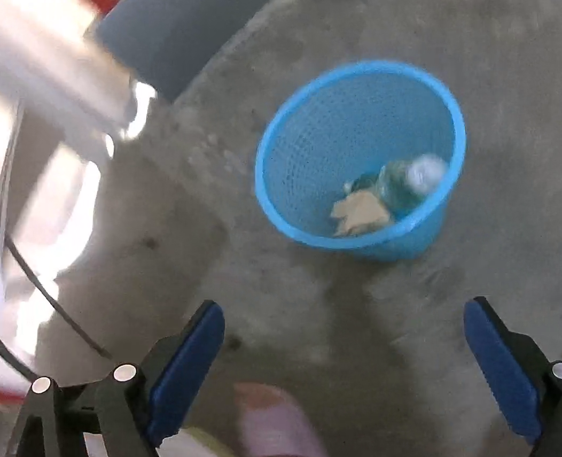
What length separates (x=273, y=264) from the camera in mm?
588

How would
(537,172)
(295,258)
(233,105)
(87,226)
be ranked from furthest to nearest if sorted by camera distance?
(87,226) → (233,105) → (295,258) → (537,172)

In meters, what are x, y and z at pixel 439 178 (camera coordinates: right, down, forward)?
(0.167, -0.053, 0.314)

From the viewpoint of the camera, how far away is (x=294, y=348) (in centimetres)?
51.7

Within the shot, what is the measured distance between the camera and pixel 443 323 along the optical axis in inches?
16.29

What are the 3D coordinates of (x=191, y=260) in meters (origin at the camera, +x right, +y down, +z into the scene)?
(-0.197, 0.070, 0.693)

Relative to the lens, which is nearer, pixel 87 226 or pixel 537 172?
pixel 537 172

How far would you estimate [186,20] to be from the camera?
2.768ft

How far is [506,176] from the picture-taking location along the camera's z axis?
1.391ft

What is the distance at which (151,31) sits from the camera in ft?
2.630

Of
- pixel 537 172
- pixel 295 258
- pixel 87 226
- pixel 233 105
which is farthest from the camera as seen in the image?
pixel 87 226

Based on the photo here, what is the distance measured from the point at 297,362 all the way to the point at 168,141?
0.717 metres

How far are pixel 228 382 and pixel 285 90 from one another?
2.126 feet

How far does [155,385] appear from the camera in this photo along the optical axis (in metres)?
0.077

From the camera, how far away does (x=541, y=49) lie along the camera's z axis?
1.421 feet

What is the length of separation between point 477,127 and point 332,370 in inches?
18.99

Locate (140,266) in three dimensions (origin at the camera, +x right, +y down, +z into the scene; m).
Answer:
(-0.364, 0.098, 0.779)

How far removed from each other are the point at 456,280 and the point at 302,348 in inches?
10.50

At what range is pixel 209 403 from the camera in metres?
0.559

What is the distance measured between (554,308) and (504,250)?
4.72 inches

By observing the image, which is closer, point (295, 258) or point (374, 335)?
point (374, 335)

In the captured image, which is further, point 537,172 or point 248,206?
point 248,206

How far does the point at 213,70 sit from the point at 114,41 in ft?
1.134
